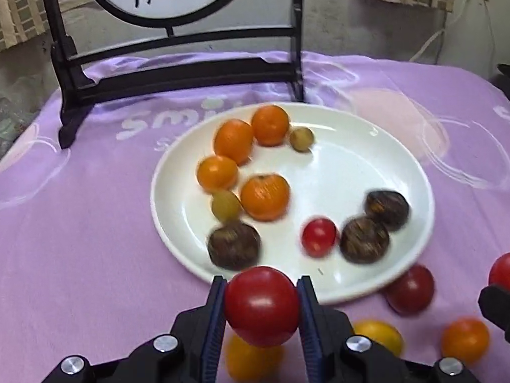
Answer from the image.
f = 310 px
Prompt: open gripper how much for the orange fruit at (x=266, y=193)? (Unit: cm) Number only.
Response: 4.1

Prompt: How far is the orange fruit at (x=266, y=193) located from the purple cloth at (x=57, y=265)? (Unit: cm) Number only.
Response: 20.4

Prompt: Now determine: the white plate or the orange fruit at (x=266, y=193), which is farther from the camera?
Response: white plate

